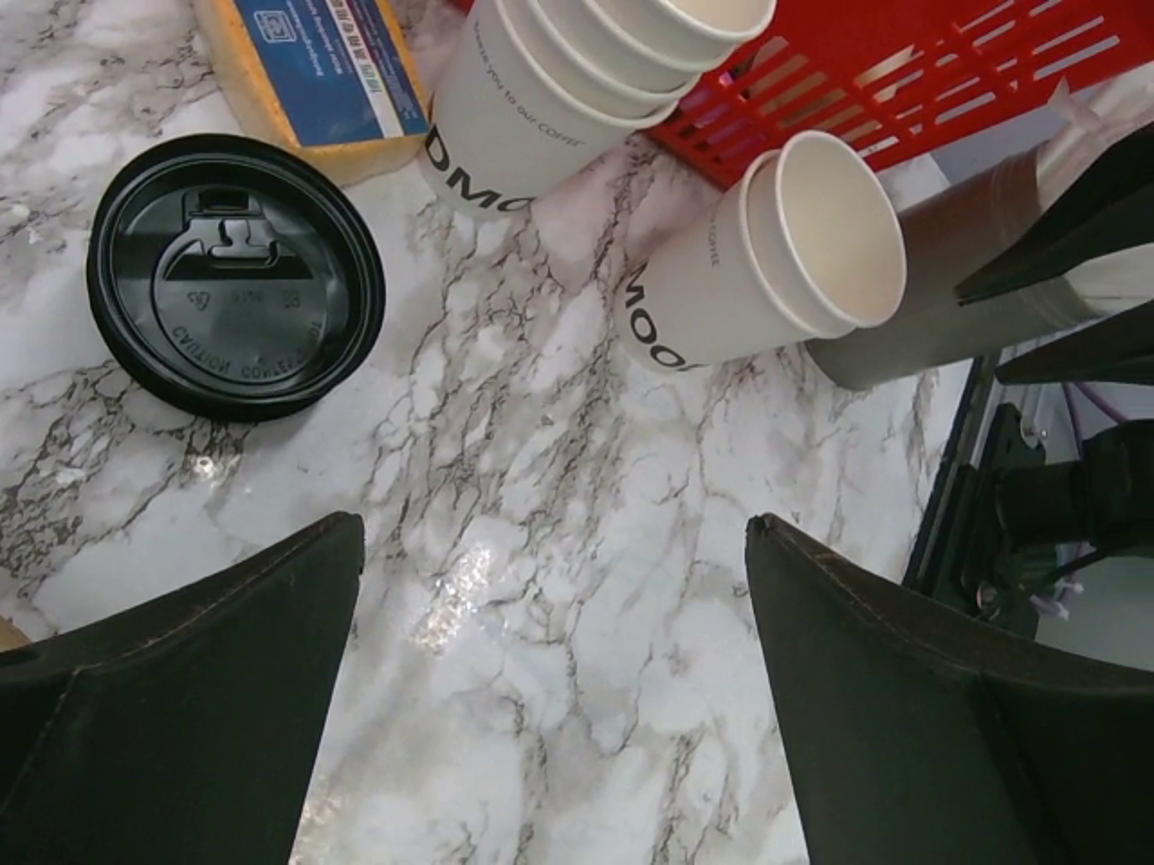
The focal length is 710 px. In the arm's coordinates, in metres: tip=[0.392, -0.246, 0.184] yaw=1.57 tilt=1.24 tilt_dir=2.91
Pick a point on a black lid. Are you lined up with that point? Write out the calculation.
Black lid: pixel (238, 274)
Going straight down, the gripper lands at: (341, 590)
Offset right in the image ≈ -0.057 m
Offset up in the image ≈ 0.102 m
Image right, in the arm's axes = (cos(yaw), sin(yaw)) = (cos(1.57), sin(1.57)) = (0.001, 1.000)
Image up, in the arm's axes = (-sin(yaw), cos(yaw)) = (-1.000, 0.001)
Move = offset right × image right + offset up × image up = -0.057 × (0.001, 1.000) + 0.102 × (-1.000, 0.001) = (-0.102, -0.057) m
Target = tip + move = (0.392, -0.246) + (-0.102, -0.057) = (0.290, -0.303) m
Distance to move = √((-0.102)² + (-0.057)²) = 0.117 m
Lined up (within 0.02 m)? 0.117 ≥ 0.02, so no
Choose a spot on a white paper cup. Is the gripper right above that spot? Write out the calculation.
White paper cup: pixel (731, 289)
Going straight down, the gripper lands at: (341, 590)
Offset right in the image ≈ 0.129 m
Offset up in the image ≈ 0.127 m
Image right, in the arm's axes = (cos(yaw), sin(yaw)) = (cos(1.57), sin(1.57)) = (0.001, 1.000)
Image up, in the arm's axes = (-sin(yaw), cos(yaw)) = (-1.000, 0.001)
Move = offset right × image right + offset up × image up = 0.129 × (0.001, 1.000) + 0.127 × (-1.000, 0.001) = (-0.127, 0.129) m
Target = tip + move = (0.392, -0.246) + (-0.127, 0.129) = (0.265, -0.117) m
Distance to move = √((-0.127)² + 0.129²) = 0.181 m
Lined up (within 0.02 m)? 0.181 ≥ 0.02, so no
